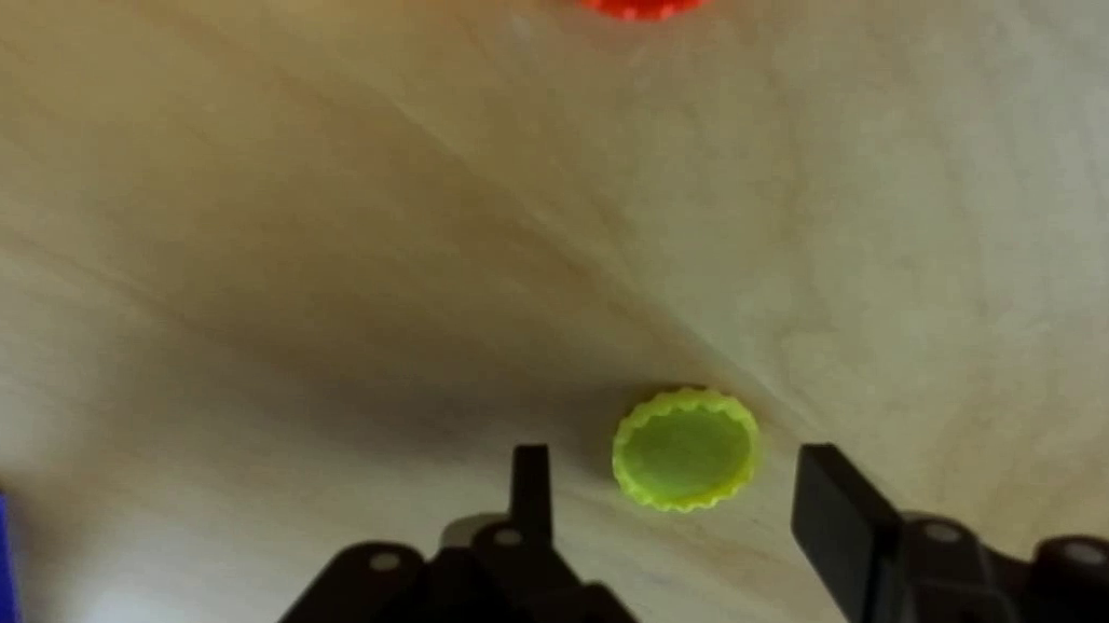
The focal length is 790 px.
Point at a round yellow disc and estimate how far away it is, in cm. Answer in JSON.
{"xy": [684, 451], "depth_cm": 17.0}
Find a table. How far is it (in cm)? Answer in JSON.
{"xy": [971, 270], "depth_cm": 14.8}
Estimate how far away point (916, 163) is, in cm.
13.5
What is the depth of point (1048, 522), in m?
0.191
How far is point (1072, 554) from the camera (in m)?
0.116
